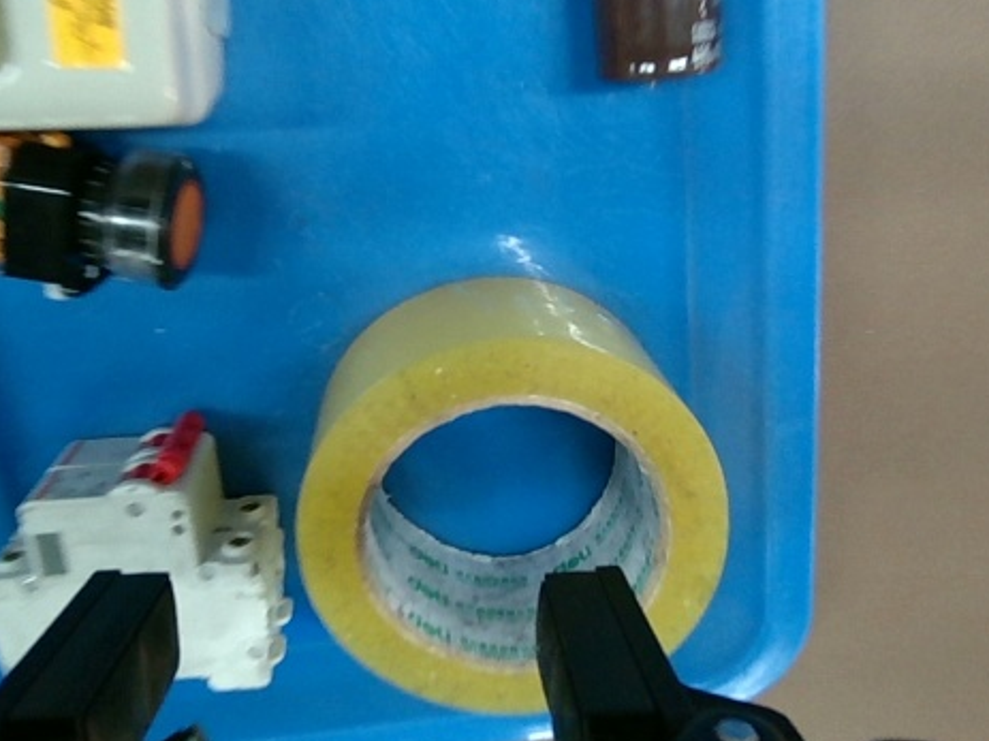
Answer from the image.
* **the blue tray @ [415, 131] offset from fingertips:** 0 in right, 4 in up, 3 in forward
* **distance from fingertips to the tape @ [438, 618]:** 3 in
